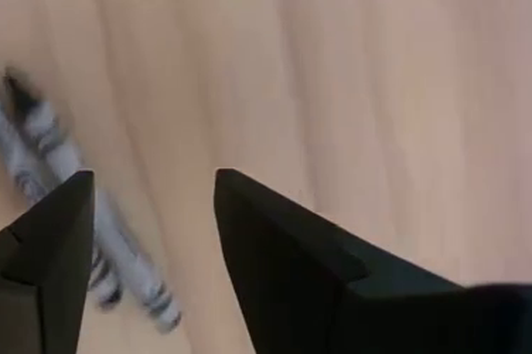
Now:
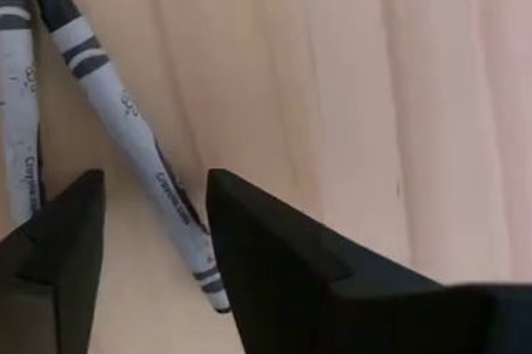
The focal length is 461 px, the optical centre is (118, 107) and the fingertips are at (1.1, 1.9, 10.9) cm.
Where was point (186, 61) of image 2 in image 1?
[136, 119]
